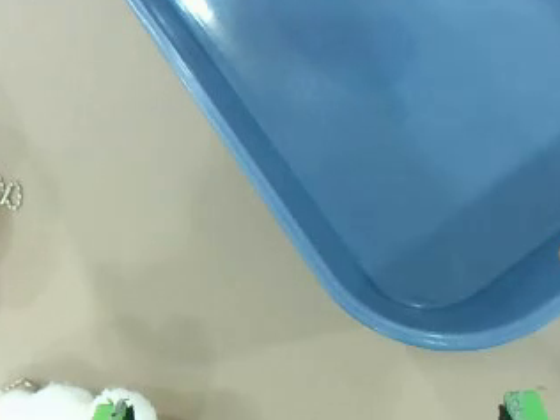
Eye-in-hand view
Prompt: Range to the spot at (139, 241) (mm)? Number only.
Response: 262

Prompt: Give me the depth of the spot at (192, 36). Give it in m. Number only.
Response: 0.264

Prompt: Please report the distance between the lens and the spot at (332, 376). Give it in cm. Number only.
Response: 24.0

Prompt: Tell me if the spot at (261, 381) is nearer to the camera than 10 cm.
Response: No.

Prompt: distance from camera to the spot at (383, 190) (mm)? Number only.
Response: 247

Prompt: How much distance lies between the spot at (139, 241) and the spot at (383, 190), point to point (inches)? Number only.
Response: 4.0

